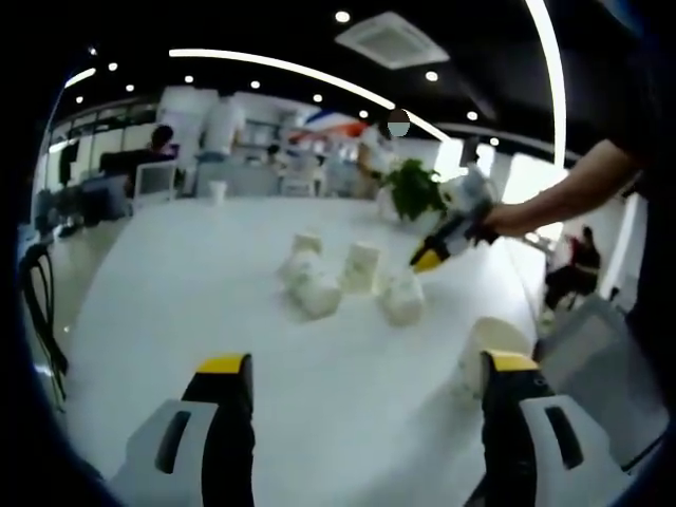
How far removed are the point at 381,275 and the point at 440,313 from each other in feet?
0.51

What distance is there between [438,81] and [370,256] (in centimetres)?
393.6

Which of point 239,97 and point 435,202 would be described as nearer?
point 435,202

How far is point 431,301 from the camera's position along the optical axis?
42.0cm

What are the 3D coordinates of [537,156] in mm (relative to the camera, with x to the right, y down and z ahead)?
(3908, -2306, 3523)

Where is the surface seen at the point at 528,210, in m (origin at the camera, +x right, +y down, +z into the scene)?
(0.273, -0.081, 0.292)

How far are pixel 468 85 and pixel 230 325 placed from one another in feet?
13.28

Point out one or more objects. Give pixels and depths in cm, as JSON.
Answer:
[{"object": "round white desk", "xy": [190, 305], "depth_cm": 25.3}]

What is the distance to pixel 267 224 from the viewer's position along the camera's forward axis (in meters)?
0.66

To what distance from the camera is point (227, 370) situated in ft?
0.26

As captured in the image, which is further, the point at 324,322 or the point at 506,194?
the point at 506,194

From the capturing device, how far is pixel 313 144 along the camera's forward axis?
4694 millimetres

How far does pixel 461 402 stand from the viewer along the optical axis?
20.0 cm

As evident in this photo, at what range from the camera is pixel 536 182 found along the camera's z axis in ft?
12.06

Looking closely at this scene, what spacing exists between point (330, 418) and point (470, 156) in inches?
95.41

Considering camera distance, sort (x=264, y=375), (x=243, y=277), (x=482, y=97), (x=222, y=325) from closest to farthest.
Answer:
1. (x=264, y=375)
2. (x=222, y=325)
3. (x=243, y=277)
4. (x=482, y=97)

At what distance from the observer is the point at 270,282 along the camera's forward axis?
0.37 metres

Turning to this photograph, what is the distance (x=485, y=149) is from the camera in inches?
173.34
